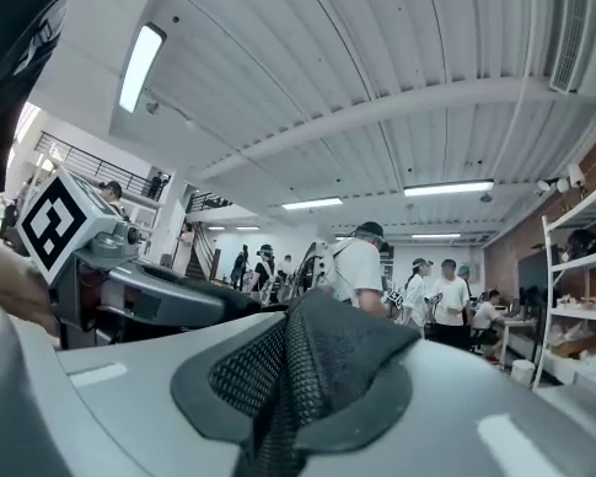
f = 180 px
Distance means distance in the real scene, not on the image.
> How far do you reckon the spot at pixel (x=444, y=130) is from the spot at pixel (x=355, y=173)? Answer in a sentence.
That's roughly 1.49 meters.
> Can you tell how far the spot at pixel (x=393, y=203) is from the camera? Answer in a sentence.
The depth is 3.55 meters.
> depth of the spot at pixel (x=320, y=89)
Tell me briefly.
Around 1.47 meters.
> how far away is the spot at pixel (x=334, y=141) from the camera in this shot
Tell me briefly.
Looks like 2.21 meters.
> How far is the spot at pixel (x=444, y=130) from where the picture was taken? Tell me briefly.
Estimated at 1.57 meters.
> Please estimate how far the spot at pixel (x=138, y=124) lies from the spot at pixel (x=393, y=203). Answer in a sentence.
I get 4.87 meters.
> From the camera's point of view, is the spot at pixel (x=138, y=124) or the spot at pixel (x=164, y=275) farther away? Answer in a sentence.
The spot at pixel (x=138, y=124) is deeper.
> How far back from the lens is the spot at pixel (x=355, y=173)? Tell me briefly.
2.88 meters from the camera.
